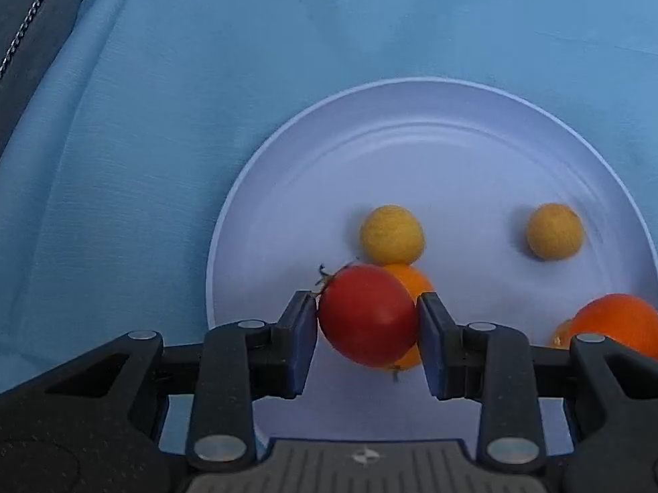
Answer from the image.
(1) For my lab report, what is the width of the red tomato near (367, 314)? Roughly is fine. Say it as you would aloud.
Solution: Three centimetres
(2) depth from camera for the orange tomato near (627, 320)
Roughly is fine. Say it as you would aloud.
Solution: Fifteen centimetres
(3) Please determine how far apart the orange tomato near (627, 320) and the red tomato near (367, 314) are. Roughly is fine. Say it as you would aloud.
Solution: Nine centimetres
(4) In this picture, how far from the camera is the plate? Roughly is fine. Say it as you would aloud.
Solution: Twenty-three centimetres
